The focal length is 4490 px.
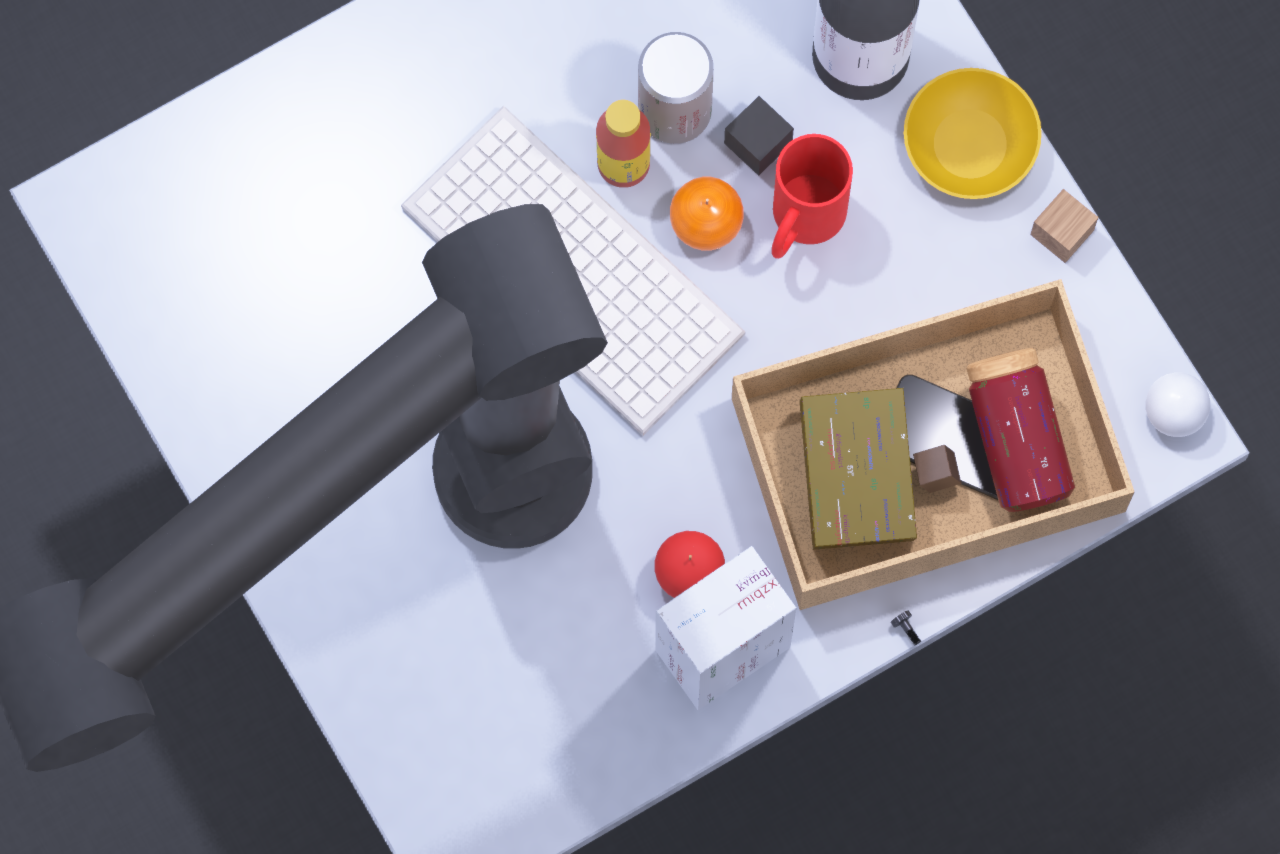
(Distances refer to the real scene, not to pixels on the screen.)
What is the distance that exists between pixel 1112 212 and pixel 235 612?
994 mm

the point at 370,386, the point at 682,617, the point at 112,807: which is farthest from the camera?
the point at 112,807

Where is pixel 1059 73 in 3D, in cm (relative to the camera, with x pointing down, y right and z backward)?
(-36.9, 43.8, -469.6)

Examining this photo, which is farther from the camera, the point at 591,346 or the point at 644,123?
the point at 644,123

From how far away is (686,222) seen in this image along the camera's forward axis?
12.974 feet

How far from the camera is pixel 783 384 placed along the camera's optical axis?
3954 millimetres

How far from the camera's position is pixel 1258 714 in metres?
4.53

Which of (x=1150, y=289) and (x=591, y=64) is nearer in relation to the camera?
(x=591, y=64)

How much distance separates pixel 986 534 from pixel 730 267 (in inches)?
13.69

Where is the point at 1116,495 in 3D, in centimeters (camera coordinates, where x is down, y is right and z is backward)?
(5.9, 41.0, -386.9)

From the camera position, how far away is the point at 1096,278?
13.109ft

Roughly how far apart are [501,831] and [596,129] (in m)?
0.62

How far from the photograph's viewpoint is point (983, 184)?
157.71 inches

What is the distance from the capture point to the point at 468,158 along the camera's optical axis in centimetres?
400.6

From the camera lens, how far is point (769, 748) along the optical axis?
14.826 ft

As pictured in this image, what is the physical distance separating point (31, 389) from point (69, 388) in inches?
1.54

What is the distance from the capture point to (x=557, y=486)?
3.81 meters
